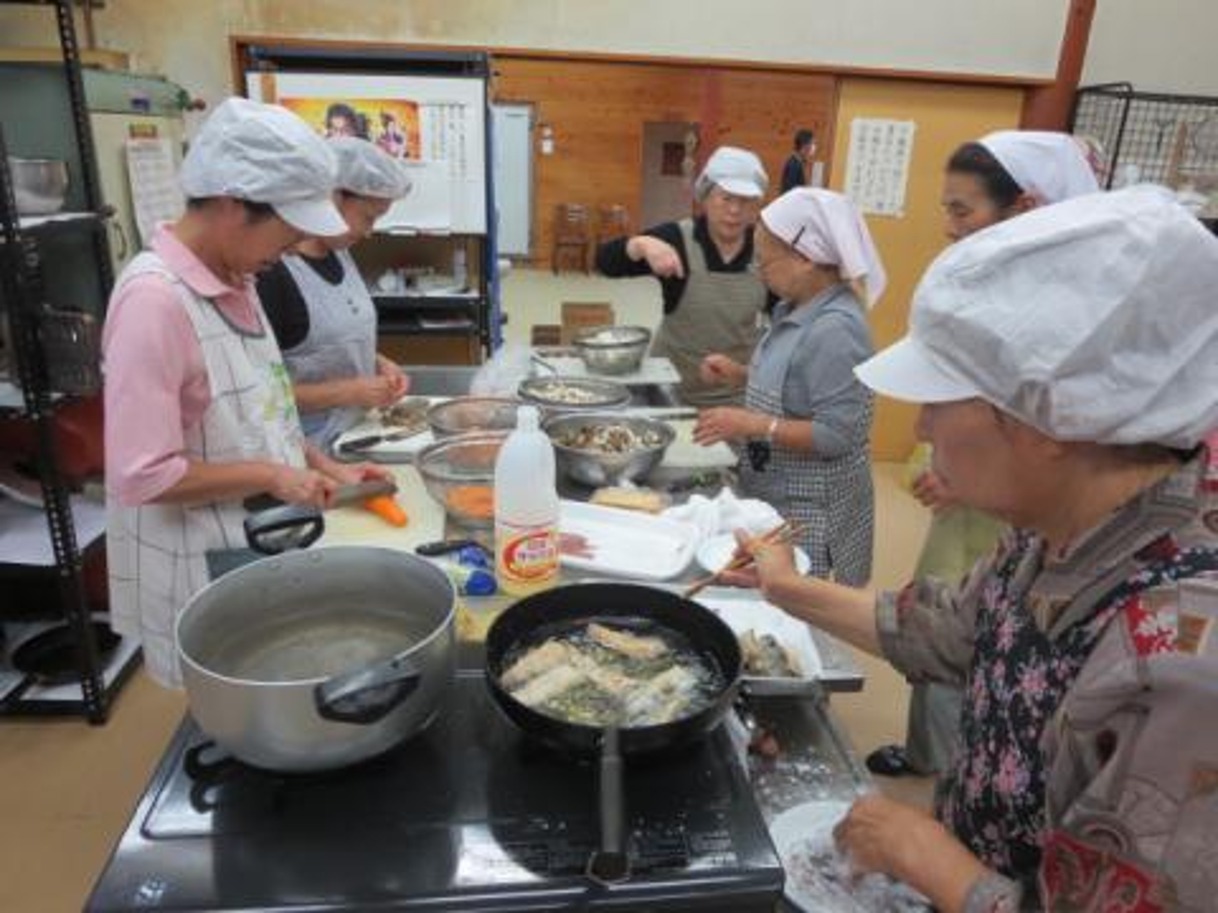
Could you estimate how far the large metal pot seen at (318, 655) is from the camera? Roughly 115.8 cm.
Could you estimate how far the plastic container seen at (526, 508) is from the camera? Roughly 146.4 cm.
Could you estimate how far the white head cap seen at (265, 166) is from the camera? Roughly 164.5 cm.
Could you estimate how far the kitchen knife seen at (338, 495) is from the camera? Roughly 184.7 cm.
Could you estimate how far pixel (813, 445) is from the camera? Roughly 208.7 cm.
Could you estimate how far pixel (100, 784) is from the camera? Roughly 238.3 cm.
